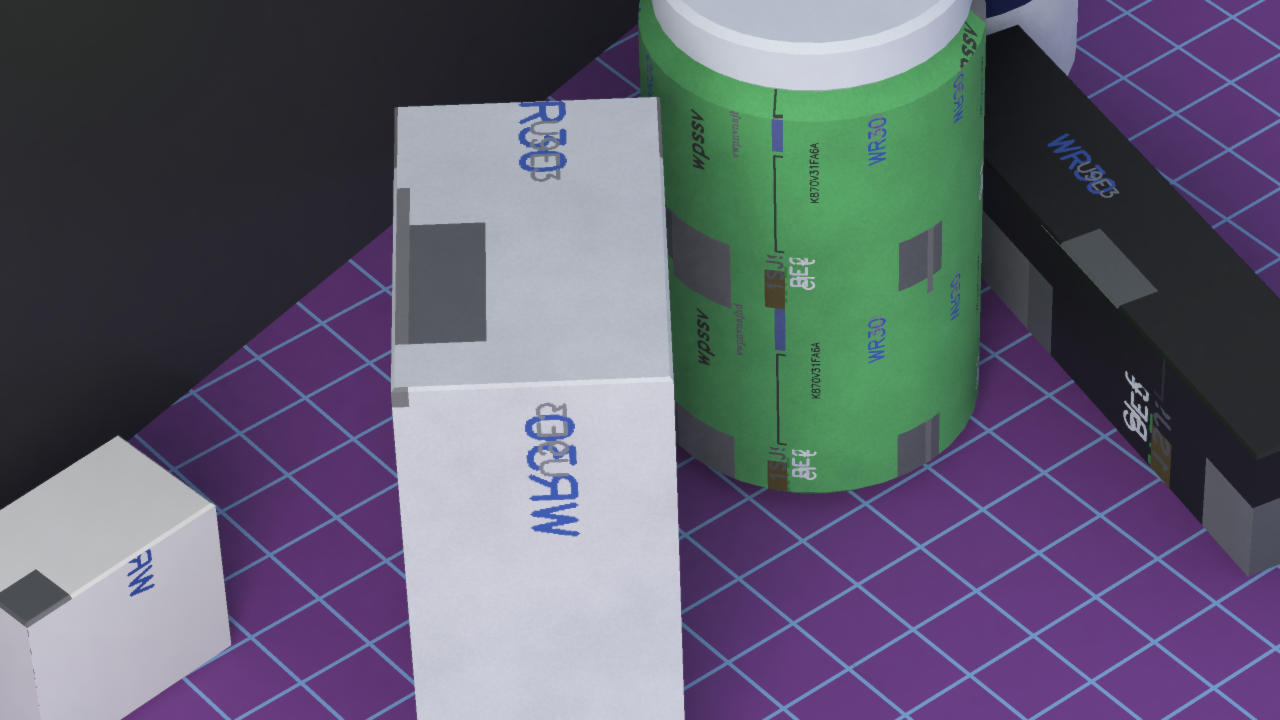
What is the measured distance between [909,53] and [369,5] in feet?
0.613

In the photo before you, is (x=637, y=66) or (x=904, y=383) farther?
(x=637, y=66)

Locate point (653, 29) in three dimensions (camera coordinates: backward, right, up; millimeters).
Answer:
(-1279, 3, 82)

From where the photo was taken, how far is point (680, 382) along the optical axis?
4.382 ft

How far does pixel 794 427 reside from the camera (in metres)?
1.322

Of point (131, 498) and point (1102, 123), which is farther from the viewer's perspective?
point (1102, 123)

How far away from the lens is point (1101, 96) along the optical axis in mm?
1465

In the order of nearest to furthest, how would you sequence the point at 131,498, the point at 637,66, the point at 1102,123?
the point at 131,498 < the point at 1102,123 < the point at 637,66

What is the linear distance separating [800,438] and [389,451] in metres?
0.114

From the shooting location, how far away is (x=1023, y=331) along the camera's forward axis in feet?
4.562

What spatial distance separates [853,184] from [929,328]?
6.0cm

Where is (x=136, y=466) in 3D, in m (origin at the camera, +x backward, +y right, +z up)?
(-1.286, -0.126, -0.027)

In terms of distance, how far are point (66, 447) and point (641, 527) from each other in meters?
0.226

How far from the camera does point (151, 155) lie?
132.5 cm

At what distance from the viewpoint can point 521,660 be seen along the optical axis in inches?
47.41

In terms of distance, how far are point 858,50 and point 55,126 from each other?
0.666 feet

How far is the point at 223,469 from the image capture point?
4.457ft

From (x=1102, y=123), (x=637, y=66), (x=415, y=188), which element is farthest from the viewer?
(x=637, y=66)

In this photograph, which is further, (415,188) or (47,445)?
(47,445)

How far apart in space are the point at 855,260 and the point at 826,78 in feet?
0.185

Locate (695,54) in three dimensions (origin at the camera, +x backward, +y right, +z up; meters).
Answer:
(-1.261, 0.014, 0.075)

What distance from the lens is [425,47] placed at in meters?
1.410

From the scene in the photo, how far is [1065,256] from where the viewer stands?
4.436 ft
